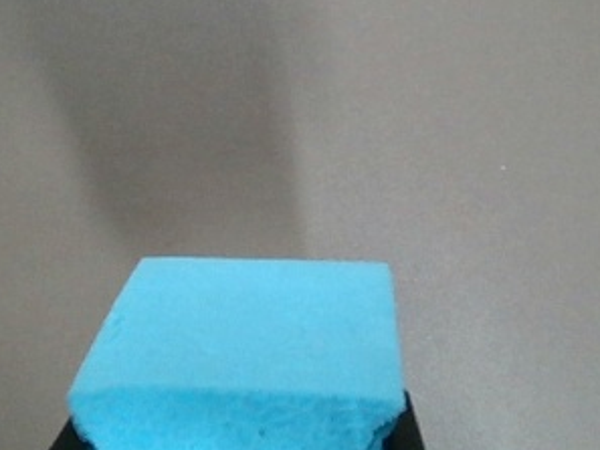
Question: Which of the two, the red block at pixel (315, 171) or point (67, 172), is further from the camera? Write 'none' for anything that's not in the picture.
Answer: none

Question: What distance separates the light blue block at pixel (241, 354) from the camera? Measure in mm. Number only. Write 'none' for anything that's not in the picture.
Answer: 144

